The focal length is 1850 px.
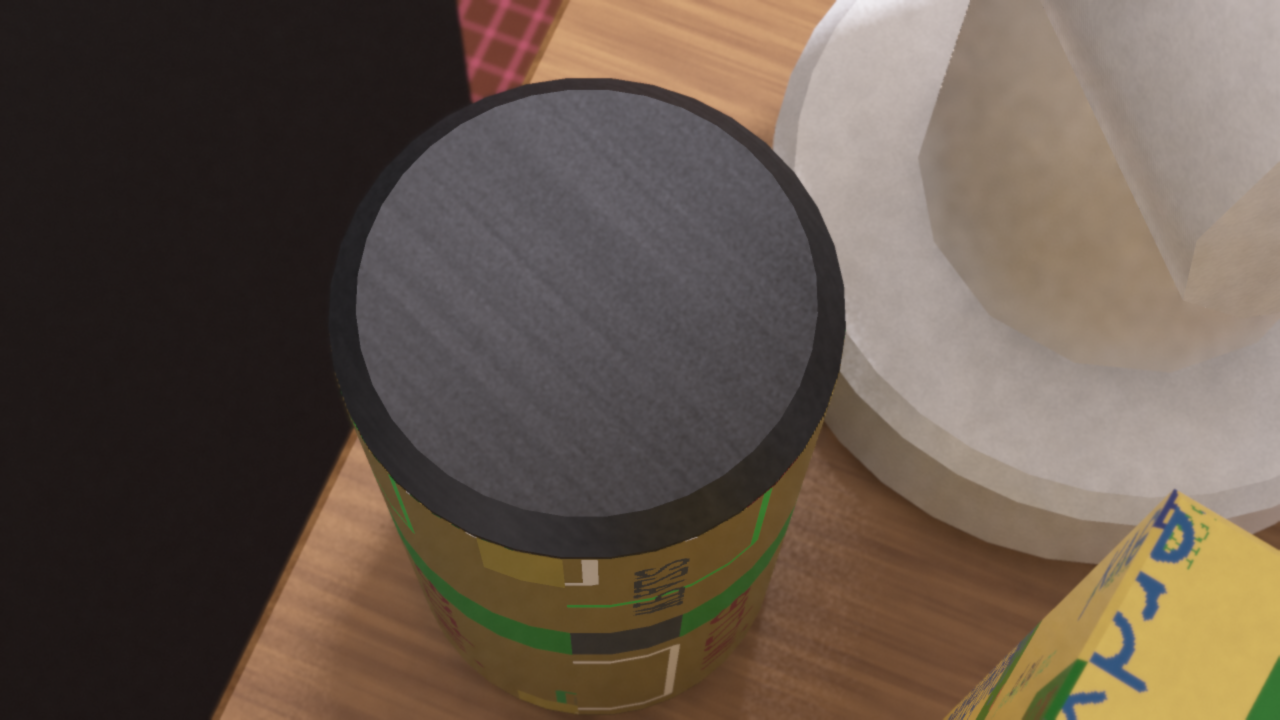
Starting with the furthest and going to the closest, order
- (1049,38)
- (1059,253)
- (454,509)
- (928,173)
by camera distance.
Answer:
1. (928,173)
2. (1059,253)
3. (1049,38)
4. (454,509)

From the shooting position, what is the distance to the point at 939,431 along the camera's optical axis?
1.046ft

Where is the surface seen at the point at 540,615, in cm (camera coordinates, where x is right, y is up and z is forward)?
(-1.4, -3.6, 25.8)

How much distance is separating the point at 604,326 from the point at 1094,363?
4.88 inches

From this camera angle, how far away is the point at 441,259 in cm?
23.4

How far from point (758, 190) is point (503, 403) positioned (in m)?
0.043

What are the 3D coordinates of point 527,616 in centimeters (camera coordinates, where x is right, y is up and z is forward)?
(-1.6, -3.6, 26.0)

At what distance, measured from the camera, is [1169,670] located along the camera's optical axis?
0.149 metres

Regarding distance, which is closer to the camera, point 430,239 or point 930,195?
point 430,239

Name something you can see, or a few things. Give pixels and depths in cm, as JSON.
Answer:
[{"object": "can", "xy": [589, 380], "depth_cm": 22.8}]

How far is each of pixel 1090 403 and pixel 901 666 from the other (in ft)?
0.198

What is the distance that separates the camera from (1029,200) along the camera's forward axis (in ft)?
0.943

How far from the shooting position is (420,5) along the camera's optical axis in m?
0.990

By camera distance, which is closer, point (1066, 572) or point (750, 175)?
point (750, 175)

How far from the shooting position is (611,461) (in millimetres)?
225

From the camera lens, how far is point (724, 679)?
1.109ft

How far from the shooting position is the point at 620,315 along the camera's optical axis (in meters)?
0.231

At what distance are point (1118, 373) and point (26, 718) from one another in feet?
2.095
